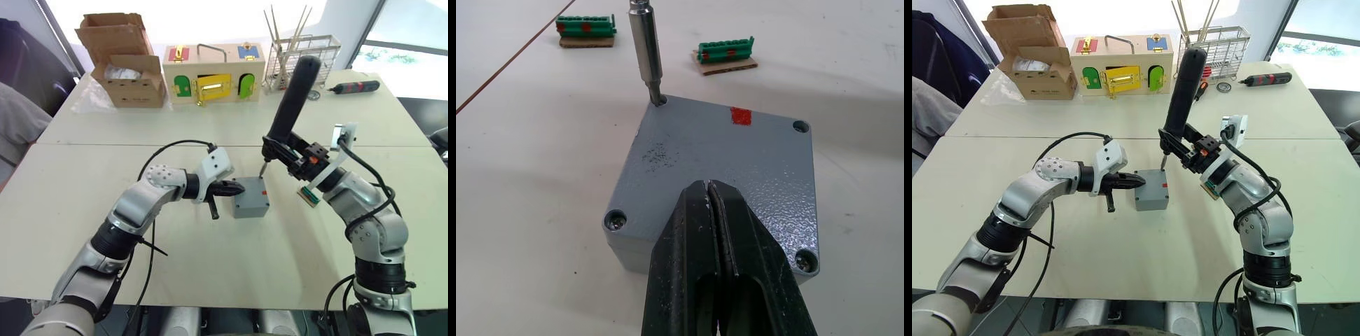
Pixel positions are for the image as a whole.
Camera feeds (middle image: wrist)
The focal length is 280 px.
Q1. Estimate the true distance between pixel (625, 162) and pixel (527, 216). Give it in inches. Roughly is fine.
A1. Straight line: 3 inches.

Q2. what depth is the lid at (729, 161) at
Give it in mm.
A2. 116 millimetres, roughly.

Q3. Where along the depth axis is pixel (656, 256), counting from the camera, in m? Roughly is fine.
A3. Estimated at 0.06 metres.

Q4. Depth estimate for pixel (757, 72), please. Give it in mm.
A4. Roughly 239 millimetres.

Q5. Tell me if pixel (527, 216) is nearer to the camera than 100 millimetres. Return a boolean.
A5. false

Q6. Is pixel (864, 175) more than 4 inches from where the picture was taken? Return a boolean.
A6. true

